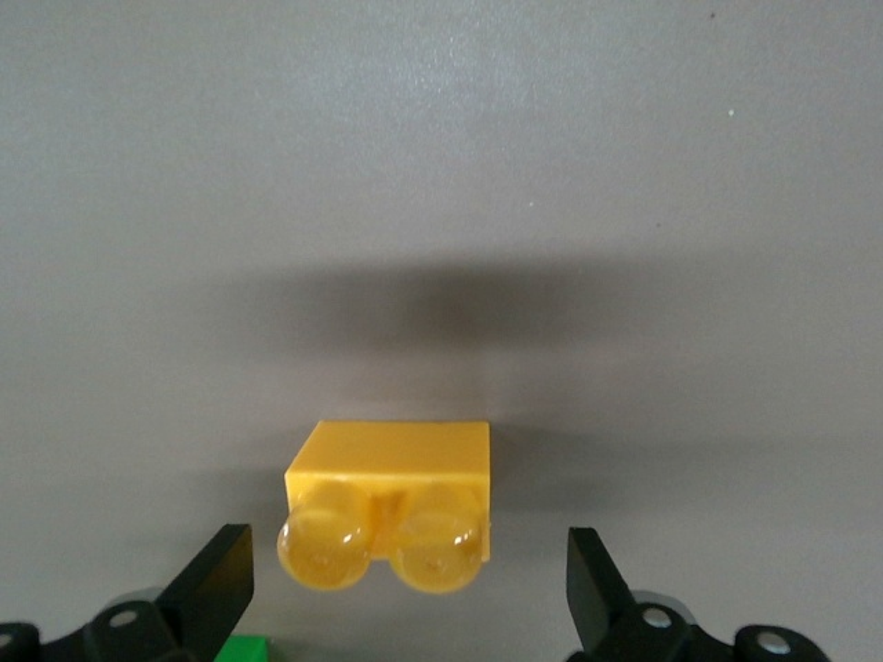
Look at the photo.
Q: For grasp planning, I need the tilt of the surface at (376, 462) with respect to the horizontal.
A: 87°
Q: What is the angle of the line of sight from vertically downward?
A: 17°
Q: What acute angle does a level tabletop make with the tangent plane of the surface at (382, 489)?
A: 2°
